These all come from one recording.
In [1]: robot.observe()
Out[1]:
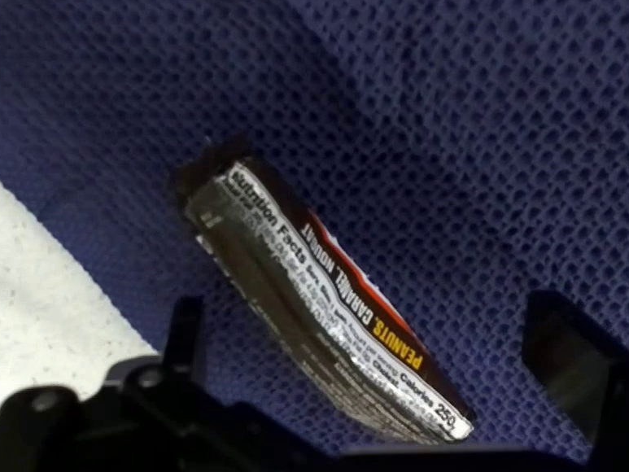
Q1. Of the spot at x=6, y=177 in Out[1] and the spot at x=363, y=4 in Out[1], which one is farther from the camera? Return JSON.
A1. {"answer": "spot at x=6, y=177 in Out[1]"}

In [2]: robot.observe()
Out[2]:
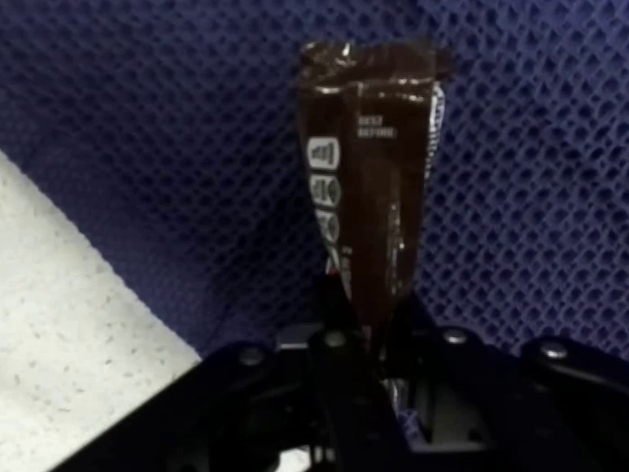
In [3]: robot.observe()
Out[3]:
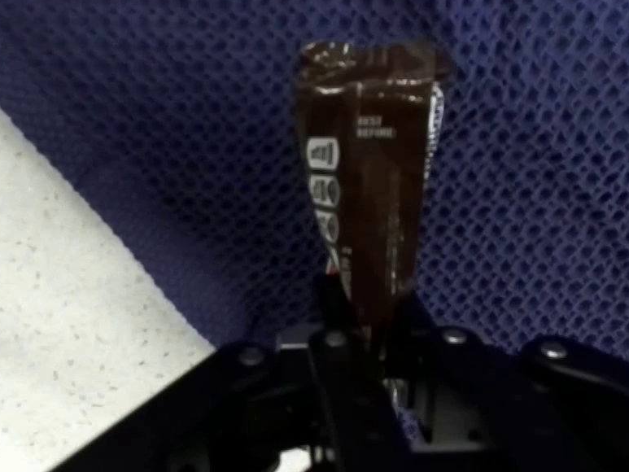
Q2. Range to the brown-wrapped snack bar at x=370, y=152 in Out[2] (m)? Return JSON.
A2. {"answer_m": 0.131}

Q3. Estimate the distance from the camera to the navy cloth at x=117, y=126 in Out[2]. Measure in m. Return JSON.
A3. {"answer_m": 0.160}

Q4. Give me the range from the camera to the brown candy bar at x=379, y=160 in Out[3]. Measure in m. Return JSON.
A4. {"answer_m": 0.130}

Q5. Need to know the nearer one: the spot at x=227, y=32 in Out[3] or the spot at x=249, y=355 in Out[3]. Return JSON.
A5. {"answer": "spot at x=249, y=355 in Out[3]"}

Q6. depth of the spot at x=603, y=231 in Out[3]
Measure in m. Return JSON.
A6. {"answer_m": 0.179}

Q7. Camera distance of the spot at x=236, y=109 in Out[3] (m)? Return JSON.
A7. {"answer_m": 0.168}

